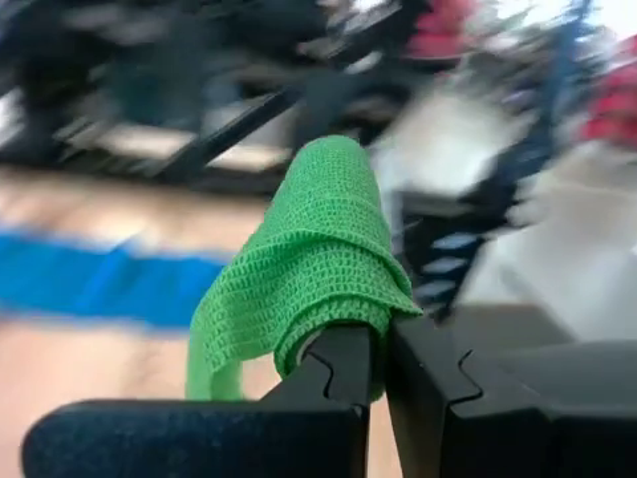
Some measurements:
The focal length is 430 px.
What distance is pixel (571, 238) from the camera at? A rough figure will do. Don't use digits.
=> Two thousand eight hundred nine millimetres
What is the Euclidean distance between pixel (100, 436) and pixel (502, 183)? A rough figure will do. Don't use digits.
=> Six hundred fifty-four millimetres
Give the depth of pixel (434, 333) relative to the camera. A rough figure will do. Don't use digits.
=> Eighty-one millimetres
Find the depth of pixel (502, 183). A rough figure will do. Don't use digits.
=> Six hundred sixteen millimetres
